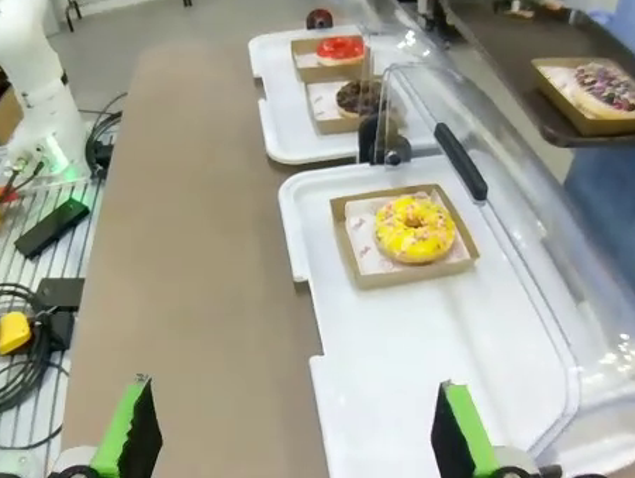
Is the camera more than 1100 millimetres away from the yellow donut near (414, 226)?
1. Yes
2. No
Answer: 2
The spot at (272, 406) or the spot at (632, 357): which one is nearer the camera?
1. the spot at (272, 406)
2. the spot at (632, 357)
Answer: 2
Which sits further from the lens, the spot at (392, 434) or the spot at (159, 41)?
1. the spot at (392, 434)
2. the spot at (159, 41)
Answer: 2
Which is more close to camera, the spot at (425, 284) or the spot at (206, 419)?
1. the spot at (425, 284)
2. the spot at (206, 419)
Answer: 2
